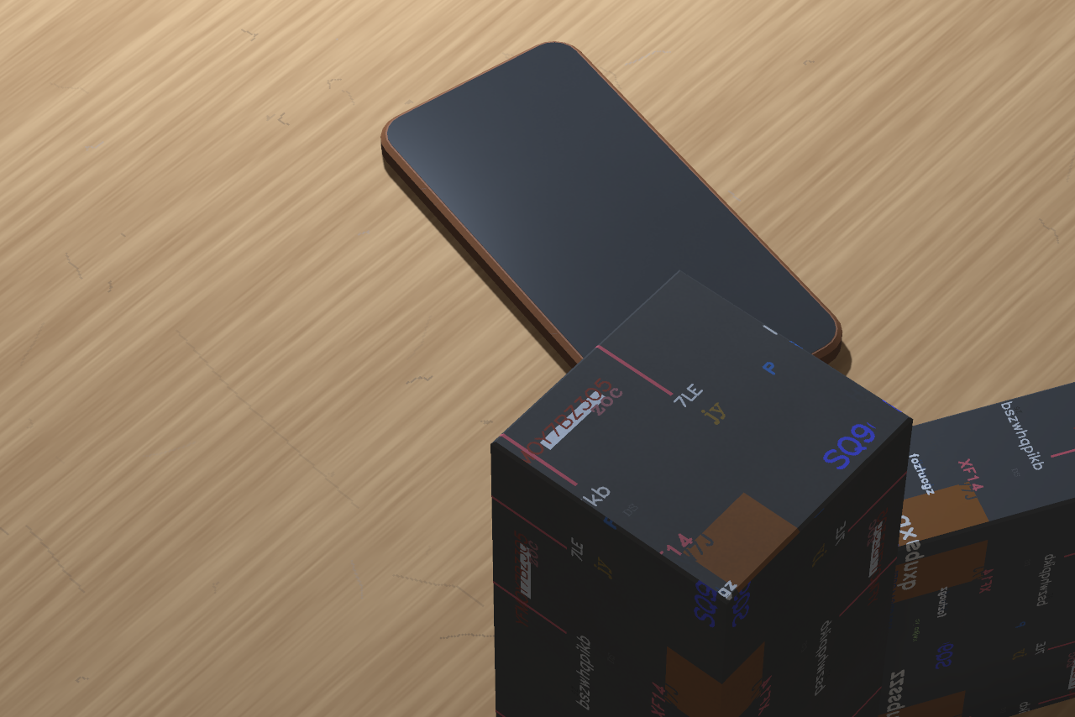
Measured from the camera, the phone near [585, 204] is 116.6 cm away.
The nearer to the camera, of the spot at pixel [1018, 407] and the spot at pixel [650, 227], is the spot at pixel [1018, 407].
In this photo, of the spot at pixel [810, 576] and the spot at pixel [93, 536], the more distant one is the spot at pixel [93, 536].
